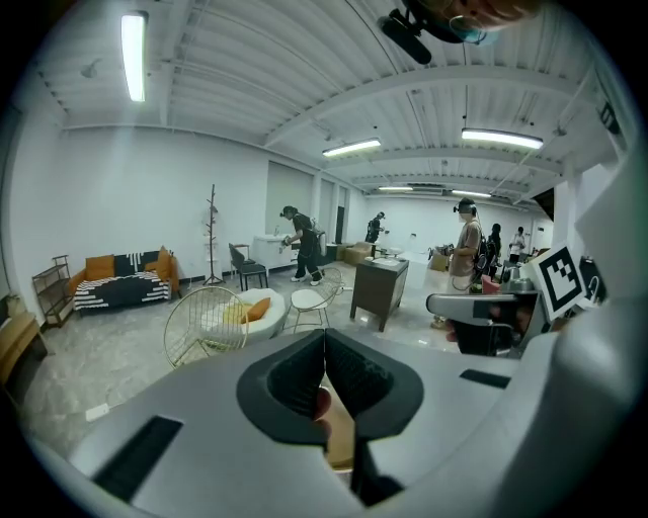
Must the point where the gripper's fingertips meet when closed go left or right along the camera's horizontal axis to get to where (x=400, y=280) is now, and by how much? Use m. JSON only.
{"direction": "right", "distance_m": 0.952}

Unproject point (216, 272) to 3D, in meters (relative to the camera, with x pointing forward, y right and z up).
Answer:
(2.474, -1.947, -0.308)

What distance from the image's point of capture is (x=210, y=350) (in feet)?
3.633

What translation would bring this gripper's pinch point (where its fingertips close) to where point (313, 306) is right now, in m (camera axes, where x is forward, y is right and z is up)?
(1.184, -0.085, -0.385)

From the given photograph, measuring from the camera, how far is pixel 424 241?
5.169 metres

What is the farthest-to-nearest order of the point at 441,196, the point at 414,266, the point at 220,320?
the point at 441,196 → the point at 414,266 → the point at 220,320

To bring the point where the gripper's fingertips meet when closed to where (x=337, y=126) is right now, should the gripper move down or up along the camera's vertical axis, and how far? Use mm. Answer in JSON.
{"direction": "up", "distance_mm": 2396}

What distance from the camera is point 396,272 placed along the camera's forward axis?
1.475m

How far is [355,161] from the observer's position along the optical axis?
3.559 metres

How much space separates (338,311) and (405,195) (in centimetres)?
519.7

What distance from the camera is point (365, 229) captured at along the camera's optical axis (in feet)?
20.405

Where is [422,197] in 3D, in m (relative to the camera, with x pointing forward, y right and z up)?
(4.843, 3.704, 2.151)

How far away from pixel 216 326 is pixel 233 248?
1195 millimetres

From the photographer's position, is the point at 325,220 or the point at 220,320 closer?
the point at 220,320

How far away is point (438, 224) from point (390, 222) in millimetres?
1888

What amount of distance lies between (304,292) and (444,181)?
5.030m

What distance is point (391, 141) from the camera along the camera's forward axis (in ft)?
8.221

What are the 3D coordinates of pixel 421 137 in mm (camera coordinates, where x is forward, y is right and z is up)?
(2115, 1853, 2222)

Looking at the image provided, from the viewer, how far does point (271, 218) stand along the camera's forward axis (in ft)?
11.842

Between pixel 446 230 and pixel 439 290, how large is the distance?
316.0 centimetres

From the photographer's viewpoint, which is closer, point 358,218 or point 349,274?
point 349,274

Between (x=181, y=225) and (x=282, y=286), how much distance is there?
83.27 inches

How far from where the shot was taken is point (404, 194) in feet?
16.781

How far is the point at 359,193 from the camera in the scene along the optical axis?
588.6cm

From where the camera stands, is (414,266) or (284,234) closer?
(414,266)

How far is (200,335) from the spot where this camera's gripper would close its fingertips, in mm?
1580

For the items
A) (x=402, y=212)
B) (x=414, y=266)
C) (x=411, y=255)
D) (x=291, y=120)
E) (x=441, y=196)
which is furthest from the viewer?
(x=402, y=212)
